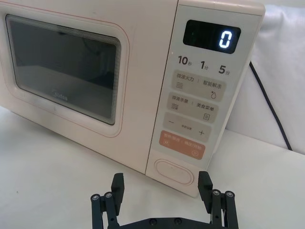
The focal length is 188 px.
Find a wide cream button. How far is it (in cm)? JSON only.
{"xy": [171, 172], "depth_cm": 26.3}
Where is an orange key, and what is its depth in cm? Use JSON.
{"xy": [183, 147], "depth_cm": 24.0}
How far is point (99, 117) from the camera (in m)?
0.29
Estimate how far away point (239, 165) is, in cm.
37.5
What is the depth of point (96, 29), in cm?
23.6
